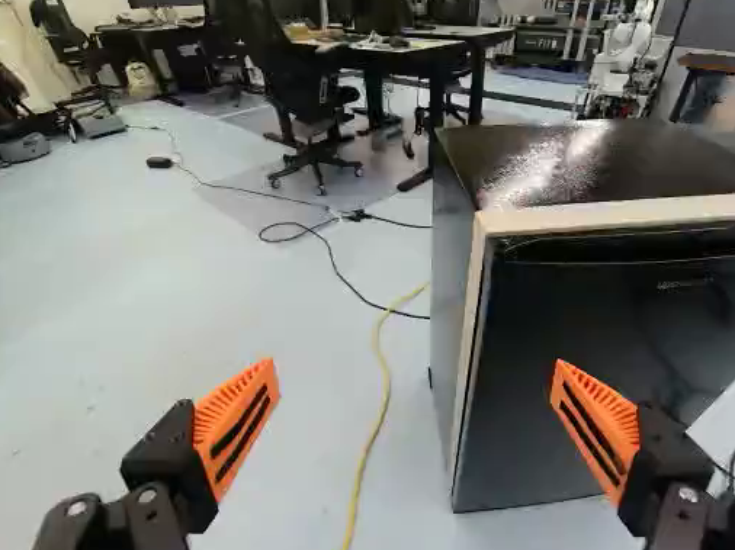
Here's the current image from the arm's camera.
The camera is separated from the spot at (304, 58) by 72.6 in.
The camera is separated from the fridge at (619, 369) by 18.1 in.
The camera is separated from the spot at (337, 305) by 58.2 in.
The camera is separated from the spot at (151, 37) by 178.2 in.
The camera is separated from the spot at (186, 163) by 120.0 in.
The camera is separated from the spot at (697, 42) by 92.2 in.
